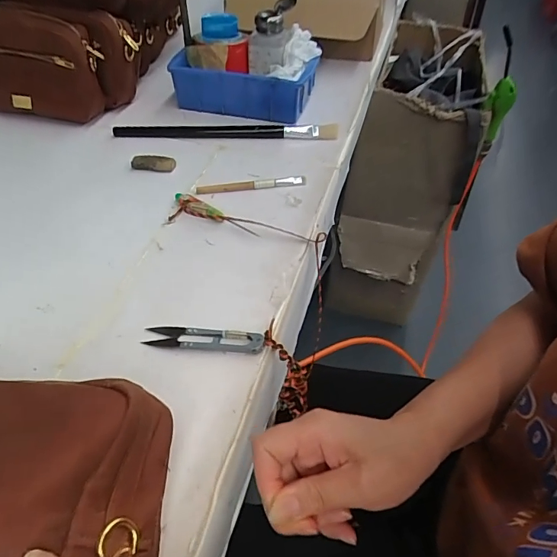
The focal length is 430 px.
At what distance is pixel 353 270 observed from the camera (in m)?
1.162

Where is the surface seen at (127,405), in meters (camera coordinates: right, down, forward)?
(-0.085, 0.071, 0.244)

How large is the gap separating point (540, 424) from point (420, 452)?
0.246ft

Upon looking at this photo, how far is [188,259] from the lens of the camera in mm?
444

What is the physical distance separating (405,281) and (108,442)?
3.290 ft

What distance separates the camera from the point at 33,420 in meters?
0.236

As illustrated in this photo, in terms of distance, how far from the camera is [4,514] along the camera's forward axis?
0.202 m

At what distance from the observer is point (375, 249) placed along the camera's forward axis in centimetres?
109.8

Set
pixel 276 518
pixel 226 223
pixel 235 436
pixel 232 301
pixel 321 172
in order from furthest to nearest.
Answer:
1. pixel 321 172
2. pixel 226 223
3. pixel 232 301
4. pixel 235 436
5. pixel 276 518

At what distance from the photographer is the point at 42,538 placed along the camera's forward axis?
8.09 inches

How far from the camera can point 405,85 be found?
109.6cm

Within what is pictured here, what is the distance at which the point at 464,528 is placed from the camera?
339 millimetres

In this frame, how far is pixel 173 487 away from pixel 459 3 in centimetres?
259.0

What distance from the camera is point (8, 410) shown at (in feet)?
0.787

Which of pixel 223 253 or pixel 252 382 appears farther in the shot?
pixel 223 253

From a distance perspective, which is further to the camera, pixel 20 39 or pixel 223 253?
pixel 20 39

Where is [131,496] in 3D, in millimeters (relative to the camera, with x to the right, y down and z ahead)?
(-83, 123, 246)

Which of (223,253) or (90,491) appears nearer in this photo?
(90,491)

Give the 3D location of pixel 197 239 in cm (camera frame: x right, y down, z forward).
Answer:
(-8.6, -4.1, 46.0)

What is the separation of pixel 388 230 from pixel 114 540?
3.087 ft

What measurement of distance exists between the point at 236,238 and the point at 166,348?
0.146 m

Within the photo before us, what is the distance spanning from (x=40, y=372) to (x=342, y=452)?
9.84 inches

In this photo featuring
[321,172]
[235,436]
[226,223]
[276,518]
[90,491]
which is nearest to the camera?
[90,491]
